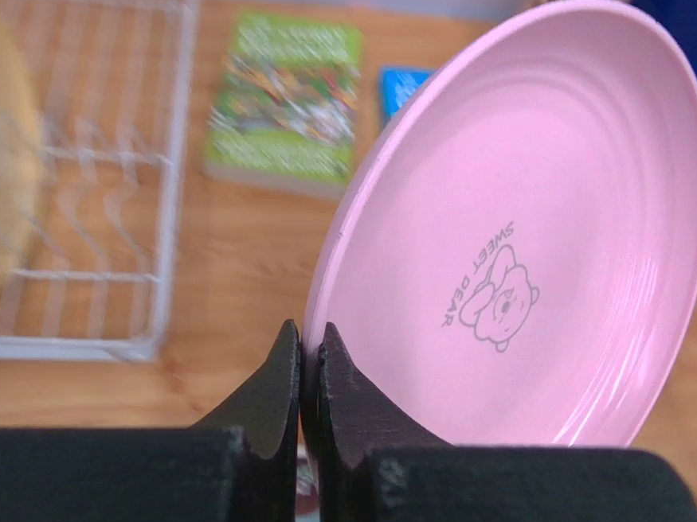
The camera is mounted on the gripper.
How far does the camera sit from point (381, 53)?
The depth at point (381, 53) is 58 cm.
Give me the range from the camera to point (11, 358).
Measured from the camera, point (11, 358) is 36 cm away.
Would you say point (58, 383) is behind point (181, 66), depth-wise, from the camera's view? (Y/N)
N
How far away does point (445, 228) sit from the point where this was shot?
The distance from the camera to point (445, 228) is 17 cm.
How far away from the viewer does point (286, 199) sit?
Measured from the camera, point (286, 199) is 47 cm away.
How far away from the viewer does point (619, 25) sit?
Point (619, 25) sits 17 cm from the camera.
